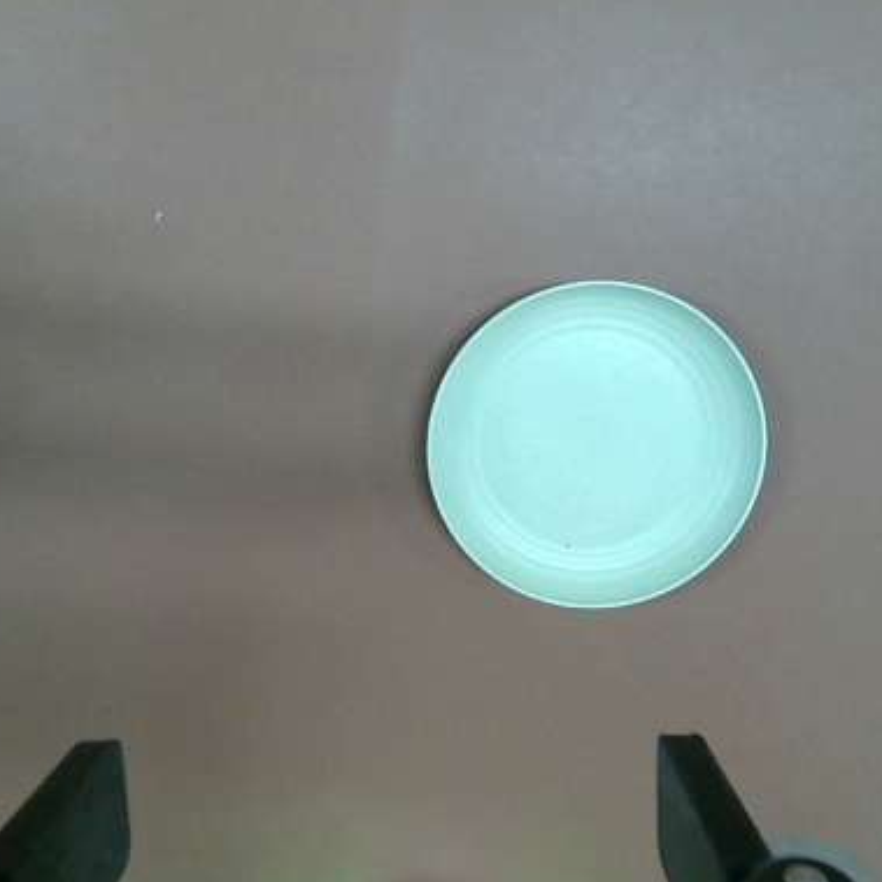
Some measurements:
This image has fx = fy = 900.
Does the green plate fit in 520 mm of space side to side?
yes
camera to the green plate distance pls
617 mm
